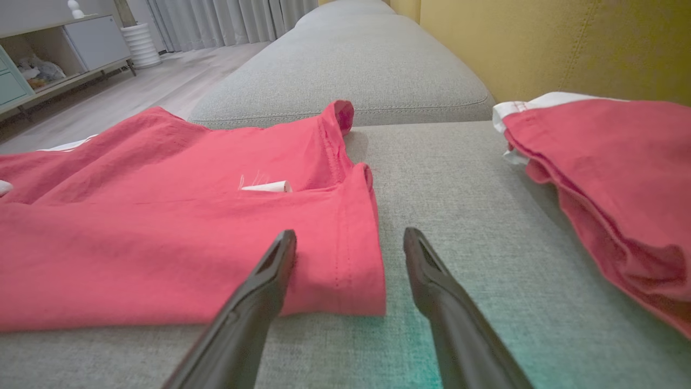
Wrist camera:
Measured from the camera, the yellow backrest at pixel <540, 43> is 0.362 m away.
The range from the camera to the garment at pixel <162, 243> is 0.124 m.
Taking depth into account, pixel <187, 90> and pixel <523, 234> are 2.213 m apart.
The scene depth at pixel <223, 236> is 0.128 m.
Seen from the camera, pixel <187, 90> lies at a depth of 1.795 m.
Along the camera's viewing axis, pixel <435, 207> is 0.156 m out.
